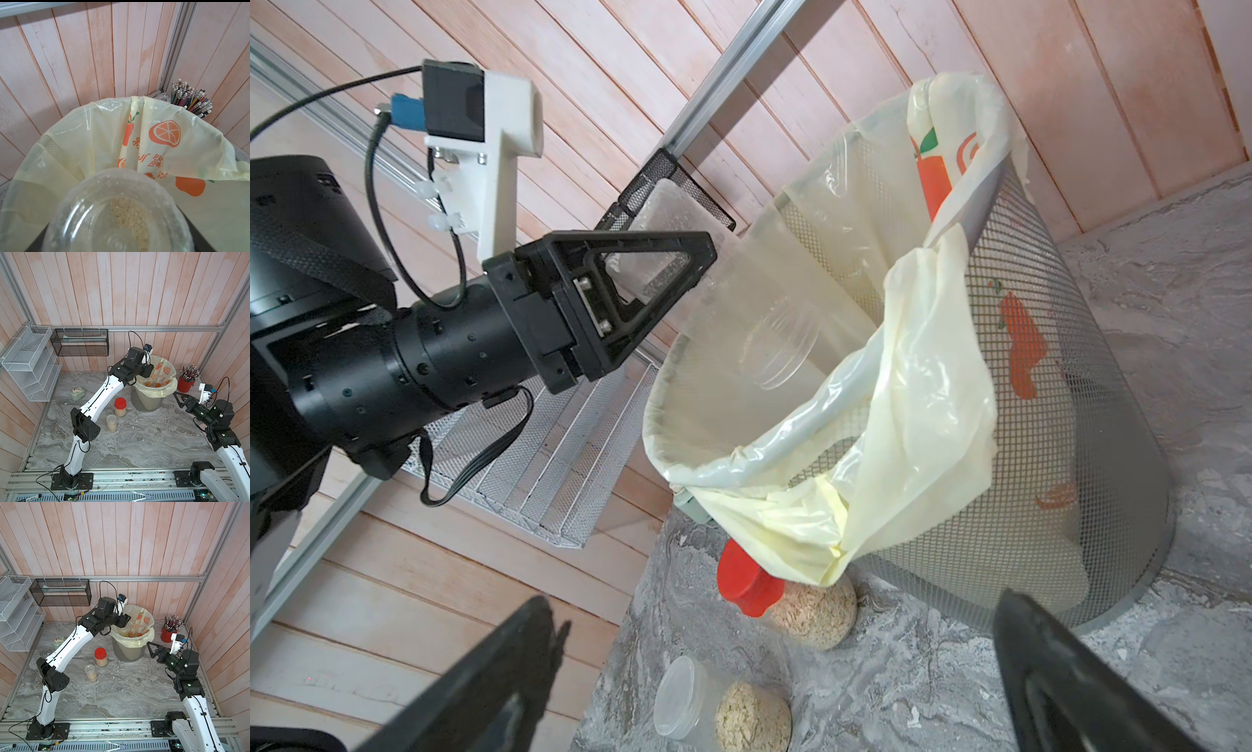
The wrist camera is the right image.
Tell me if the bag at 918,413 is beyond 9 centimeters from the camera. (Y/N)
Y
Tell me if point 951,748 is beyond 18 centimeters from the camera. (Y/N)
Y
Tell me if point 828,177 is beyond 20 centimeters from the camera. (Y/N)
Y
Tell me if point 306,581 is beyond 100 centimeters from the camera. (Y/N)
N
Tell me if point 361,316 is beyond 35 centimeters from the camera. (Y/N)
N
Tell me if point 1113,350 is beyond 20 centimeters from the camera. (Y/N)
Y
